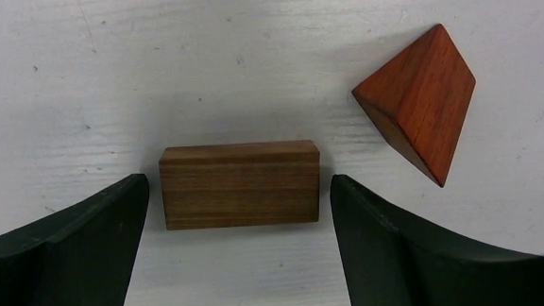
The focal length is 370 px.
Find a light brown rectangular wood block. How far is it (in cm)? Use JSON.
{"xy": [236, 183], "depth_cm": 13.9}
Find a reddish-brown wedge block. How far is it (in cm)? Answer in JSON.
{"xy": [416, 98], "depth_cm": 11.9}
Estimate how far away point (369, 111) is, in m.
0.140
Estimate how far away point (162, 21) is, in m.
0.137
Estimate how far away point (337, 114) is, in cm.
15.3
